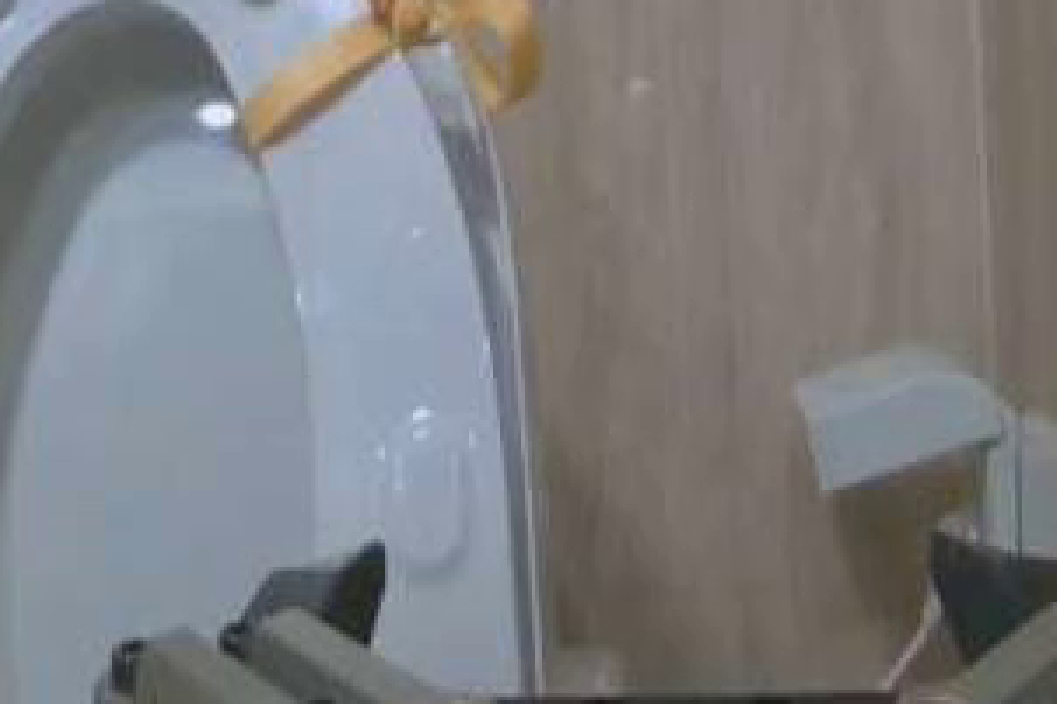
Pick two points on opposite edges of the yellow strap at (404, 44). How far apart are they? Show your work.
True span ≈ 10.6 cm
Opposite edges: (293, 62), (532, 25)
Span in pixels = √((532 − 293)² + (62 − 25)²) = 242 px
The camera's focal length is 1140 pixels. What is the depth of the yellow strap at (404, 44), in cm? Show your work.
Depth = focal length × true span ÷ span in pixels = 1140 × 10.6 ÷ 242 = 49.9 cm
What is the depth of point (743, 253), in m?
0.778
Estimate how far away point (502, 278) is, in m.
0.472
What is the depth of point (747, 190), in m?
0.781
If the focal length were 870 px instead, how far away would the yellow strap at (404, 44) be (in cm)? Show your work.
Depth = focal length × true span ÷ span in pixels = 870 × 10.6 ÷ 242 = 38.1 cm
